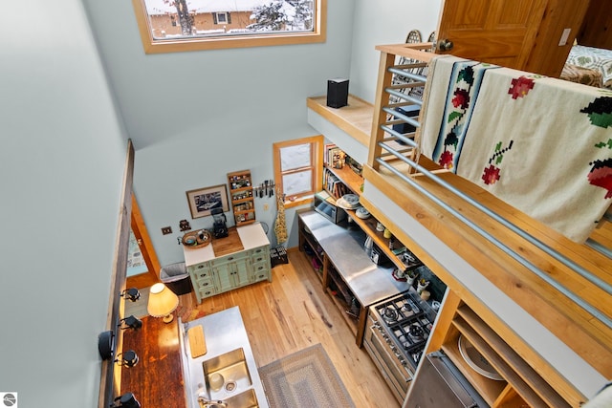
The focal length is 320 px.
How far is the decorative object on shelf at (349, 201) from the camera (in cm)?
431.2
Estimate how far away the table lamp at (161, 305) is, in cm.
281.4
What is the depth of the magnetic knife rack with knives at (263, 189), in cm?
450.8
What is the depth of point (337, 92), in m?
3.553
